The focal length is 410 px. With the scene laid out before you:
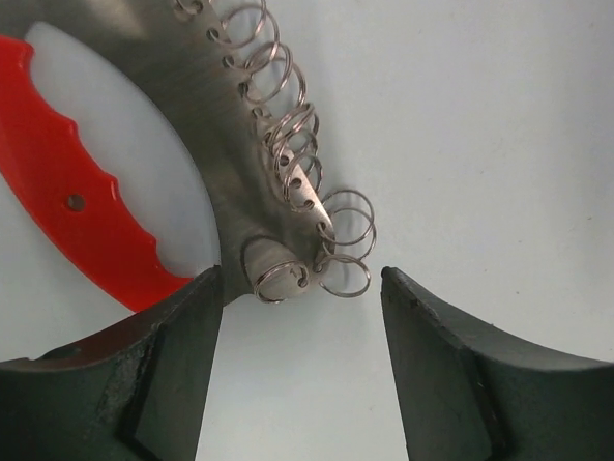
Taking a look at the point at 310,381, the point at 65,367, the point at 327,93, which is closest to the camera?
the point at 65,367

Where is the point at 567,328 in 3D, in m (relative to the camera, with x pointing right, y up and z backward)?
(0.142, -0.054, -0.219)

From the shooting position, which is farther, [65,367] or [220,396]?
[220,396]

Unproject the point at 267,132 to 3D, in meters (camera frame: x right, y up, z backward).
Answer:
(-0.015, 0.038, -0.155)

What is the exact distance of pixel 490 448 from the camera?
0.067 metres

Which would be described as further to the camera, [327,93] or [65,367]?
[327,93]

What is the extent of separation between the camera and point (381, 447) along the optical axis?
20.0 cm

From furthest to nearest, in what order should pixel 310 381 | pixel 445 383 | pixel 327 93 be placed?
1. pixel 310 381
2. pixel 327 93
3. pixel 445 383

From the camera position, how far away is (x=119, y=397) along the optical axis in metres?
0.068

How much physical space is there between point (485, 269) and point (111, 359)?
175 millimetres

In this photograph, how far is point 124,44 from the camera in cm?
13.6

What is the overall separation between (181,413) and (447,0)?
178 mm

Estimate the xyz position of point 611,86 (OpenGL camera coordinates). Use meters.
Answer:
(0.148, 0.070, -0.195)

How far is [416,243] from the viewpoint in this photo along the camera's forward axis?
0.182m

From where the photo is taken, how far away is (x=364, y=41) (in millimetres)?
158

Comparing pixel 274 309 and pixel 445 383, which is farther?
pixel 274 309

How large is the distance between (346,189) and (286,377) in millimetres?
86

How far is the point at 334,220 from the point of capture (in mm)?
169

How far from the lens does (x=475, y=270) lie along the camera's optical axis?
194 millimetres

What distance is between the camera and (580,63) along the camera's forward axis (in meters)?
0.188

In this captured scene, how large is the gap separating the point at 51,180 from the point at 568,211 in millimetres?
229

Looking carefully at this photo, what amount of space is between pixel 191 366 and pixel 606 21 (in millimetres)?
230

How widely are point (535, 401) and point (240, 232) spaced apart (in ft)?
0.404
